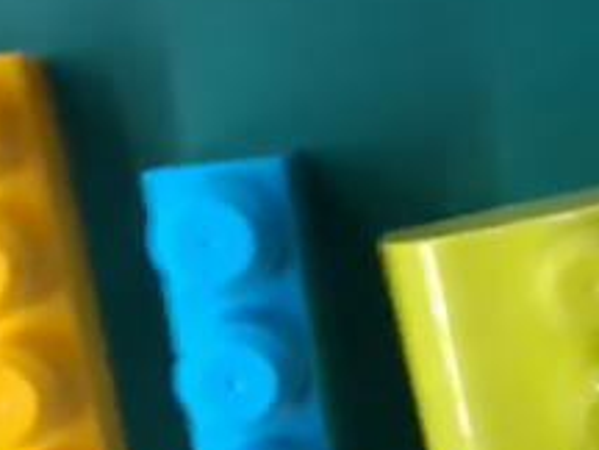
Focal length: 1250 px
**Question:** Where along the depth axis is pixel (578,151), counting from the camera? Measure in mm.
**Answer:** 328

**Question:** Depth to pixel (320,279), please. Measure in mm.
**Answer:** 339

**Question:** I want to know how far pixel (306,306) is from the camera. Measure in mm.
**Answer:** 310

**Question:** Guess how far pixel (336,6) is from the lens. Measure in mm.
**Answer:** 331

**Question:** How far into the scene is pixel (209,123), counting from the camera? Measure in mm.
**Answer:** 338

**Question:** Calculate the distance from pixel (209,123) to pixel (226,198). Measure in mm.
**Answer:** 60

